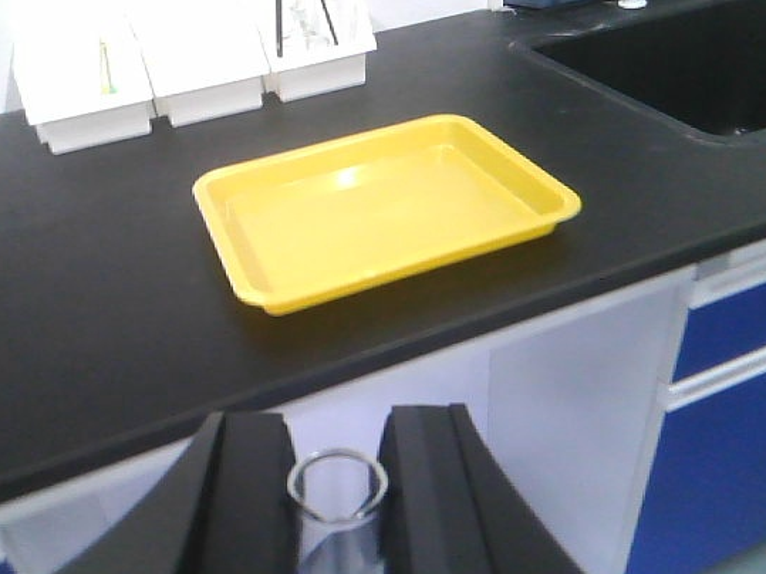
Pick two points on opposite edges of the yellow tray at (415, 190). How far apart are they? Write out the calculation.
Actual span: about 33.1 cm
Endpoints: (219, 251), (525, 157)
Span in the image = sqrt((525 - 219)^2 + (251 - 157)^2) = 320 px
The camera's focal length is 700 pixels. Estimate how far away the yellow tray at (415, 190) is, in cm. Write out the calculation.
Depth = focal length * actual span / span in the image = 700 * 33.1 / 320 = 72.4 cm
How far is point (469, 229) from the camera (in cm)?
69.3
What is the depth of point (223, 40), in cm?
110.8
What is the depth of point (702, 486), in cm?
95.3
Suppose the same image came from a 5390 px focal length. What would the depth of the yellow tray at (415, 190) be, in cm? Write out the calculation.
Depth = focal length * actual span / span in the image = 5390 * 33.1 / 320 = 557.5 cm
